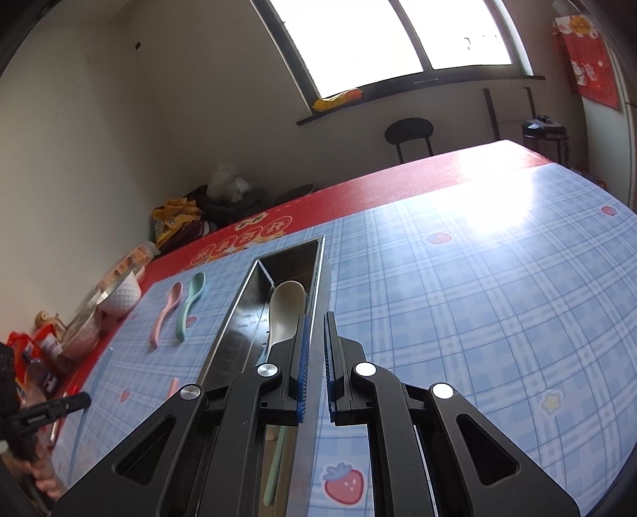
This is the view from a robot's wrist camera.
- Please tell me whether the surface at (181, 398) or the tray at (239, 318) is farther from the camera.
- The tray at (239, 318).
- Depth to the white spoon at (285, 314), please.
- 221 mm.
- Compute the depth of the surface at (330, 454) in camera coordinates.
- 121 mm.
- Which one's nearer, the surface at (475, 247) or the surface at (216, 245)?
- The surface at (475, 247).
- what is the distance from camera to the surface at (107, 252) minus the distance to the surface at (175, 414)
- 717 mm.
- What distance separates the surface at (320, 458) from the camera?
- 120 mm.
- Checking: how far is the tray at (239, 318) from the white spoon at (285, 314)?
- 50 mm.
